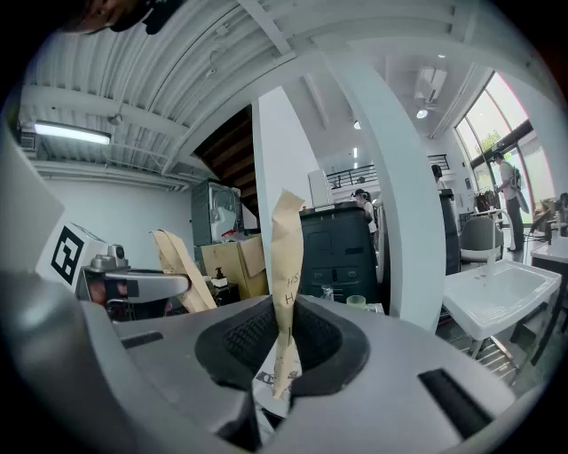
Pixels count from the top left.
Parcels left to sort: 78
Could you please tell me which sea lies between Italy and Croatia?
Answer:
The Adriatic Sea lies between Italy and Croatia.
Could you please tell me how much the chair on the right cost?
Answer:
Sorry, I can't tell its price from the photo.
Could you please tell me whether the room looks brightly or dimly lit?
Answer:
The room looks brightly lit, with ceiling lights on and daylight coming through the large windows.
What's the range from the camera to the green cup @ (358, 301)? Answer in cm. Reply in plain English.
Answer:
49.3 centimetres.
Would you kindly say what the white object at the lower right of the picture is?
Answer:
A white sink or basin
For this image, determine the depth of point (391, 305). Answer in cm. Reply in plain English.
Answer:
The camera is 59.5 centimetres from point (391, 305).
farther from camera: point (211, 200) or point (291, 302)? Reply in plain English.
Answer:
Point (211, 200) sits farther back.
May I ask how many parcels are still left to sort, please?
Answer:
78 parcels
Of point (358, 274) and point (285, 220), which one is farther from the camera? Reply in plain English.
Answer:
Point (358, 274) is the farther one.
